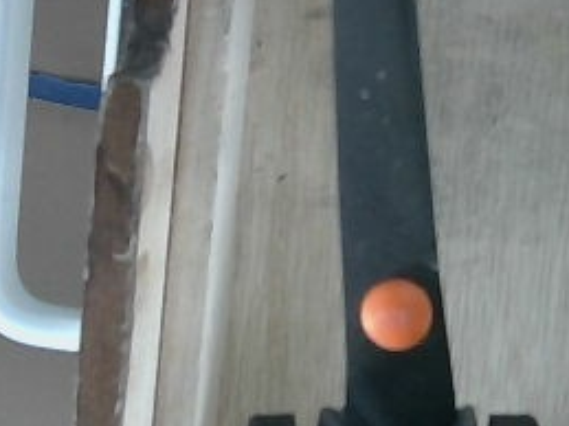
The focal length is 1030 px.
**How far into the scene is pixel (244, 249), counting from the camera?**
262 mm

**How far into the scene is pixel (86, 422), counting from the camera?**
201 mm

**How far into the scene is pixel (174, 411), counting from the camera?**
224 mm

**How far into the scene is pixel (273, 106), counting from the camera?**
258 mm

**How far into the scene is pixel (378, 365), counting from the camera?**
148 mm

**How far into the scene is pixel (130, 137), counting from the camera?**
195 mm

